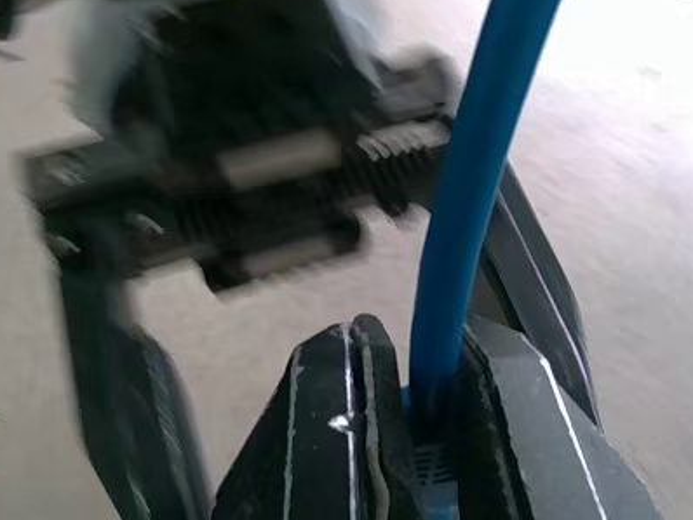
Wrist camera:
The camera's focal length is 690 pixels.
Input: Which one is deeper in the image, the surface at (625, 261) or the surface at (112, 112)?
Output: The surface at (625, 261)
Input: What's the camera's distance to the surface at (430, 400), in centimeters? Round it.
Output: 8 centimetres
Input: From the viewpoint of this shot, is the surface at (100, 447) under 20 centimetres away? (yes/no)
Output: Yes
Input: What distance separates the surface at (430, 400) from the surface at (194, 66), in centimeters? Round it.
Output: 7 centimetres
Input: How far is the surface at (625, 261) to the surface at (248, 284), in centimeters? Round it.
Output: 15 centimetres
Input: depth from camera for the surface at (194, 66)
In centimeters, please. Round it.
Output: 11 centimetres
